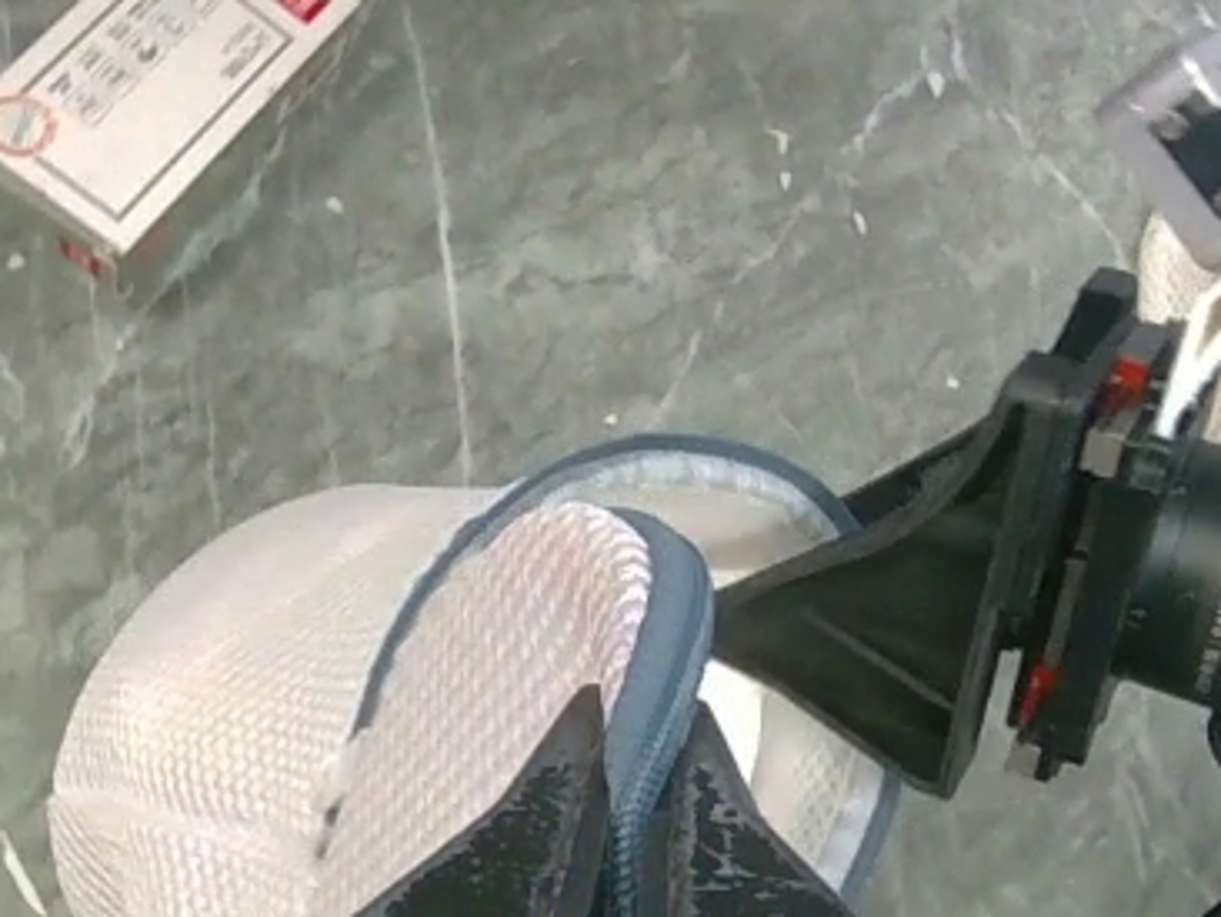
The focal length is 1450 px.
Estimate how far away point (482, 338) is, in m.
0.455
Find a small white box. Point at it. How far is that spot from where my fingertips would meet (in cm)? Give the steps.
Where the fingertips would meet: at (651, 715), depth ≈ 14.9 cm
Small white box: at (208, 18), depth ≈ 40.6 cm
Forward = object depth − fingertip depth = 40.6 − 14.9 = 25.7 cm
Right of the fingertips ≈ -13.6 cm
Down from the fingertips ≈ -16.7 cm
Straight-line distance = √(forward² + right² + down²) = √(25.7² + (-13.6)² + (-16.7)²) = 33.5 cm
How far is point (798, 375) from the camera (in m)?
0.499
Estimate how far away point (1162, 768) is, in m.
0.522
